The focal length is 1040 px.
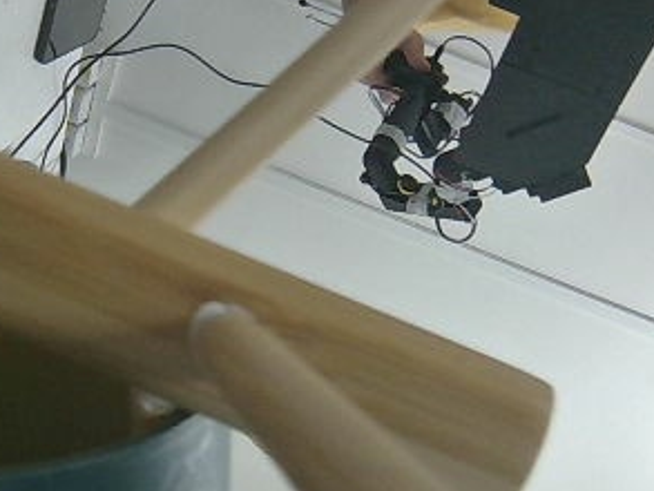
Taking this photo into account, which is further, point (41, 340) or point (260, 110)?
point (260, 110)

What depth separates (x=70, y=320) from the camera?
13.9cm

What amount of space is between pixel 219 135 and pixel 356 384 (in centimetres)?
4.7

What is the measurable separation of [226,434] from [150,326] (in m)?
0.028

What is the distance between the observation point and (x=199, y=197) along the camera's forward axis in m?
0.158

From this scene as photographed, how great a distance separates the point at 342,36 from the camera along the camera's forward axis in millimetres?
176

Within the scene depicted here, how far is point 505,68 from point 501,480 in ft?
2.988

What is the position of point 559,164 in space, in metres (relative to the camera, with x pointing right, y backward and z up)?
(0.222, -1.045, 0.077)

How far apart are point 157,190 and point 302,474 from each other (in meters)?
0.068

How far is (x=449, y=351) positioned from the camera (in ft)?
0.484

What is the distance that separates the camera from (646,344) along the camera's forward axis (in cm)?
256.3

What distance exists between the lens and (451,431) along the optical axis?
14.0 centimetres

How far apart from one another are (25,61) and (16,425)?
0.918 metres

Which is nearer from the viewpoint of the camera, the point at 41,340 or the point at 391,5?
the point at 41,340

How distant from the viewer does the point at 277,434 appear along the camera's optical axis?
107 mm

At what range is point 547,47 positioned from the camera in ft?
3.285

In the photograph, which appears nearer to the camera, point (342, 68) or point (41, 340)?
point (41, 340)

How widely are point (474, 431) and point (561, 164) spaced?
3.058 feet

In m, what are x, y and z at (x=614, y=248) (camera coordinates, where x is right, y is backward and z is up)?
(0.658, -2.485, -0.012)

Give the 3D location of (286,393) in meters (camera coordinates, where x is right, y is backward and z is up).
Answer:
(-0.004, -0.111, -0.016)

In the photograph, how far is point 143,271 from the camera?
140 millimetres
